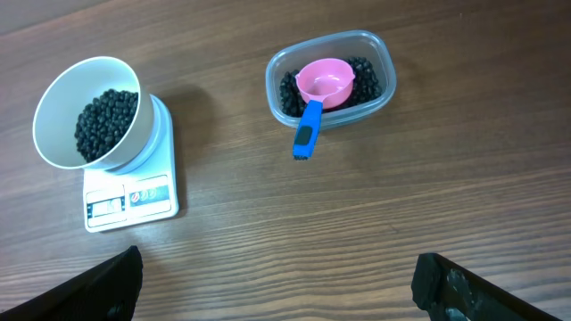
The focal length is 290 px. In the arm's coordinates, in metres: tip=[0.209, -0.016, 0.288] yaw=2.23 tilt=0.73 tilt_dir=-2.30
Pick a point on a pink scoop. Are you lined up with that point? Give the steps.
Pink scoop: pixel (324, 79)
Going straight down, the gripper lands at: (320, 251)
Error right in the image ≈ 0.014 m
Error up in the image ≈ 0.235 m
Image right, in the arm's axes = (cos(yaw), sin(yaw)) = (cos(2.23), sin(2.23)) = (-0.612, 0.790)
Image up, in the arm's axes = (-sin(yaw), cos(yaw)) = (-0.790, -0.612)
Move = error right * image right + error up * image up = 0.014 * (-0.612, 0.790) + 0.235 * (-0.790, -0.612) = (-0.194, -0.133) m
New position = tip + move = (0.209, -0.016) + (-0.194, -0.133) = (0.015, -0.149) m
Distance to move = sqrt((-0.194)^2 + (-0.133)^2) = 0.235 m
Lined up (within 0.02 m)? 0.235 >= 0.02, so no
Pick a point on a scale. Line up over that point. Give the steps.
Scale: pixel (129, 192)
Going straight down, the gripper lands at: (320, 251)
Error right in the image ≈ -0.283 m
Error up in the image ≈ 0.082 m
Image right, in the arm's axes = (cos(yaw), sin(yaw)) = (cos(2.23), sin(2.23)) = (-0.612, 0.790)
Image up, in the arm's axes = (-sin(yaw), cos(yaw)) = (-0.790, -0.612)
Move = error right * image right + error up * image up = -0.283 * (-0.612, 0.790) + 0.082 * (-0.790, -0.612) = (0.108, -0.274) m
New position = tip + move = (0.209, -0.016) + (0.108, -0.274) = (0.317, -0.290) m
Distance to move = sqrt(0.108^2 + (-0.274)^2) = 0.295 m
Already lined up (within 0.02 m)? 0.295 >= 0.02, so no
